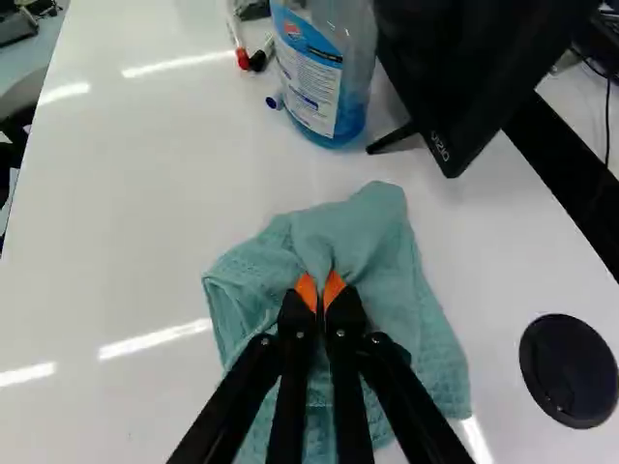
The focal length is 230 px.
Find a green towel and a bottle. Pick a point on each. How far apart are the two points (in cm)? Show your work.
Green towel: pixel (360, 236), depth: about 18.0 cm
Bottle: pixel (325, 38), depth: about 17.4 cm
Gap in the image plane: about 15.3 cm
Depth gap = 18.0 - 17.4 = 0.6 cm
Straight-line distance = sqrt(gap in the image plane^2 + depth gap^2) = sqrt(15.3^2 + 0.6^2) = 15.3 cm
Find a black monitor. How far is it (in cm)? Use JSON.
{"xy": [462, 62], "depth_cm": 16.5}
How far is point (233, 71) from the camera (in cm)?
32.8
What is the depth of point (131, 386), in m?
0.18
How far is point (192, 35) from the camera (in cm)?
36.1
